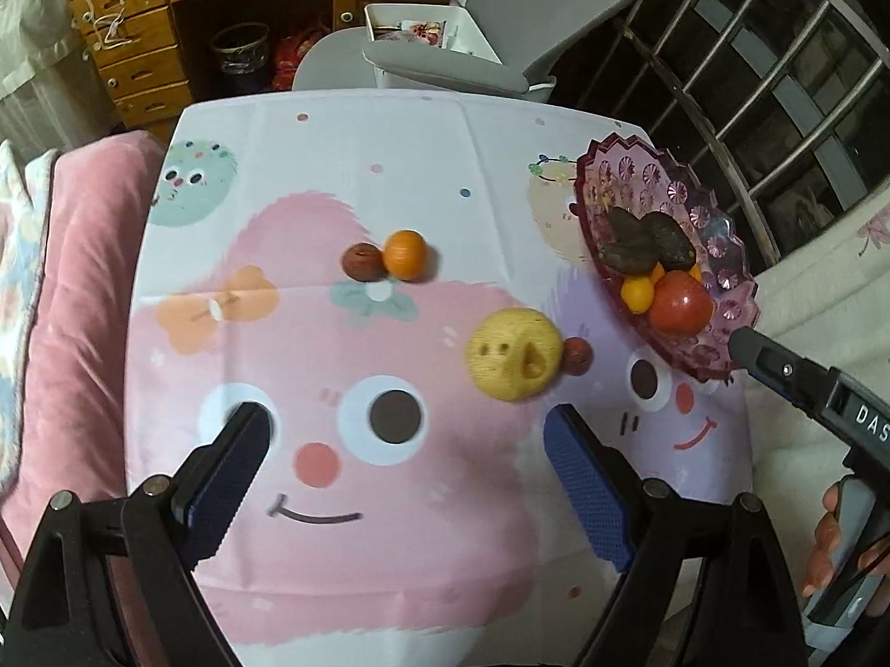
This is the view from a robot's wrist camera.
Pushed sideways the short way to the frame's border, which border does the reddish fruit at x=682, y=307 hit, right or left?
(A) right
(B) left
A
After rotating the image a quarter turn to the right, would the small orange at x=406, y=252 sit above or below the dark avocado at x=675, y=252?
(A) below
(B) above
B
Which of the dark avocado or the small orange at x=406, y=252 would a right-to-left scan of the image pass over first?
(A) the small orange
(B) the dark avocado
B
